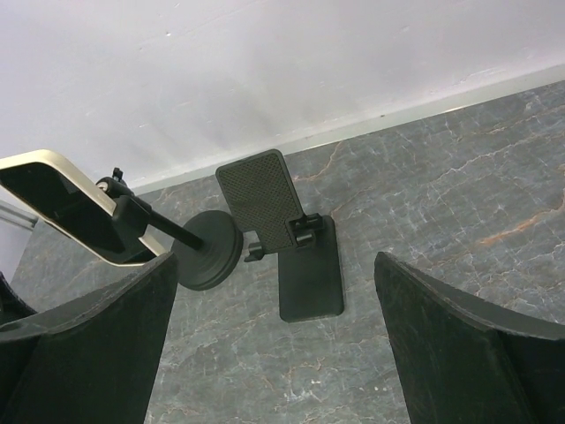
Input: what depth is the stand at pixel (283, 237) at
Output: Close to 12.8 in.
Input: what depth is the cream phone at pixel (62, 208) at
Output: Close to 11.4 in.
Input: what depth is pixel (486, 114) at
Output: Close to 14.8 in.
